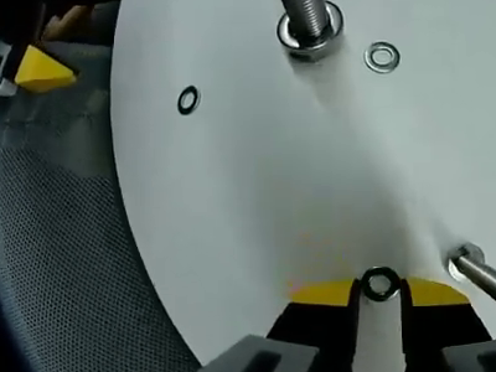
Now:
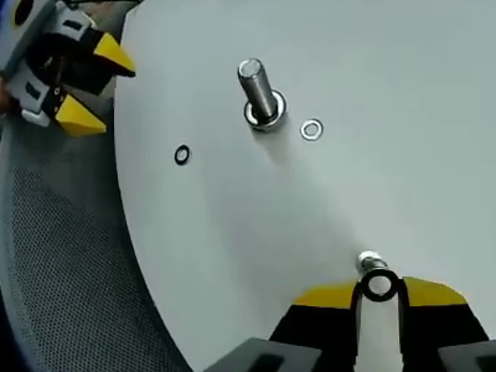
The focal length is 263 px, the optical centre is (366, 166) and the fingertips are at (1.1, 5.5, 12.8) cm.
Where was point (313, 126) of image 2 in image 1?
[384, 53]
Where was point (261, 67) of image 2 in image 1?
out of view
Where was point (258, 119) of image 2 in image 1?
[299, 41]
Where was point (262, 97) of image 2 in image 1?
[307, 2]
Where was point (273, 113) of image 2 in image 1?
[323, 30]
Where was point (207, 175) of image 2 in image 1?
[221, 123]
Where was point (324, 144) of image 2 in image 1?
[400, 78]
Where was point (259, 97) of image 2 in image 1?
[303, 2]
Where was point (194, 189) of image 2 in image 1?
[200, 142]
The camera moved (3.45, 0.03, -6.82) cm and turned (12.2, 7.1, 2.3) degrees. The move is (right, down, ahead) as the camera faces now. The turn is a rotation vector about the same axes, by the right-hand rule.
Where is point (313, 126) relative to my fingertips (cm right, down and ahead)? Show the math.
Match in image 1: (384, 53)
Lens distortion: small
Corrected for the turn = (384, 53) rotated by (-12.2, -7.1, -2.3) degrees = (348, 115)
Shift in x = 348 - 313 = 35 px
Pixels from centre = 348 - 366 = -18 px
Depth = (focal length * move right - pixels from centre * move ahead) / shift = (263 * 3.45 - (-18) * (-6.82)) / 35 = (907.35 - 122.76) / 35 = 784.59 / 35 = 22.4 cm
Right of the camera = (x - centre x) * depth / focal length = (313 - 366) * 22.4 / 263 = -4.5 cm
Down from the camera = (y - centre y) * depth / focal length = (126 - 166) * 22.4 / 263 = -3.4 cm
Offset = (right, down, depth) - fingertips = (-4.5, -3.4, 22.4) - (1.1, 5.5, 12.8) = (-5.6, -8.9, 9.6) cm
Is that point where the fingertips would close? no
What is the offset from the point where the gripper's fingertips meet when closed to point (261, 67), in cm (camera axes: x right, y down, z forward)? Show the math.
Match in image 1: out of view, so can't triangulate
Depth by eye ≈ 15.6 cm
Right of the camera ≈ -7.0 cm
Down from the camera ≈ -6.6 cm
Offset = (right, down, depth) - fingertips = (-7.0, -6.6, 15.6) - (1.1, 5.5, 12.8) = (-8.1, -12.1, 2.8) cm
Is that point where the fingertips would close? no
